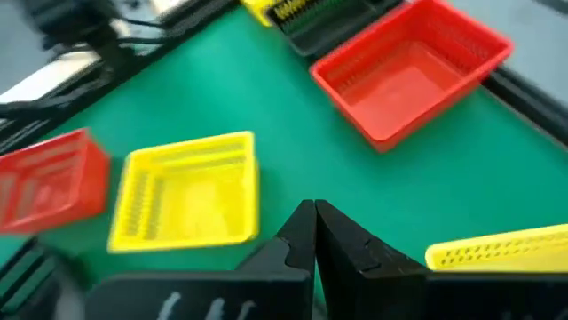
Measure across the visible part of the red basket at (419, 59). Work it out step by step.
Actual size ~ 14.5 cm
Edges: (343, 112), (473, 20)
Size in pixels = sqrt((473 - 343)**2 + (112 - 20)**2) = 159 px
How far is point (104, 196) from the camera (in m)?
0.38
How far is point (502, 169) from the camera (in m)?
0.26
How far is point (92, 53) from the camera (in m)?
0.44
